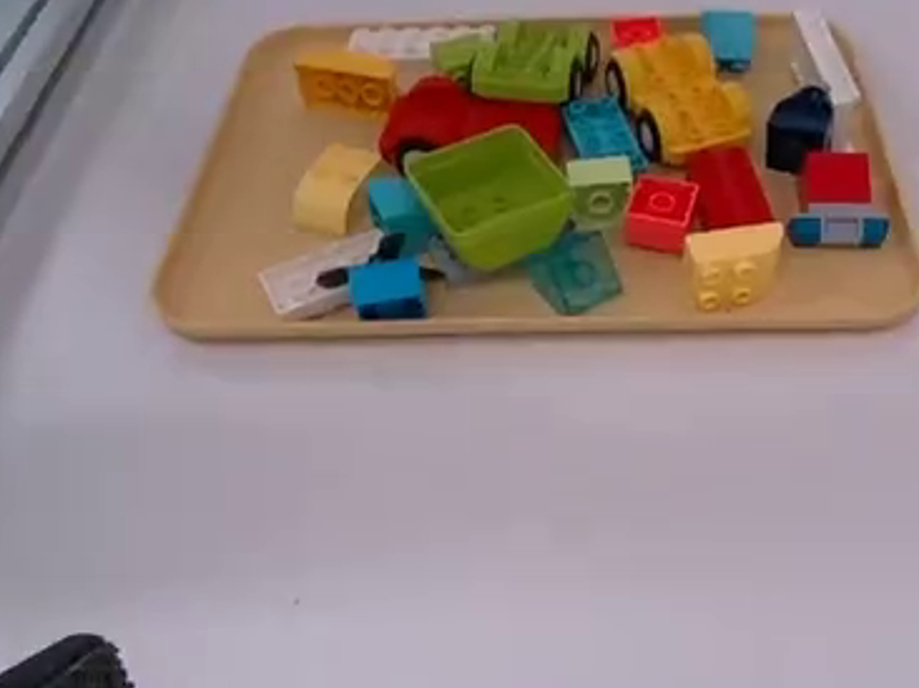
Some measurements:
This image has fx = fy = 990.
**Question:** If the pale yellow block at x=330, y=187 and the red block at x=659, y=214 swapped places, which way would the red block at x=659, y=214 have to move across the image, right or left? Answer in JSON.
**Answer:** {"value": "left"}

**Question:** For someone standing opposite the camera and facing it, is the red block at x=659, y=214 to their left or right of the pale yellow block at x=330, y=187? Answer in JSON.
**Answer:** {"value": "left"}

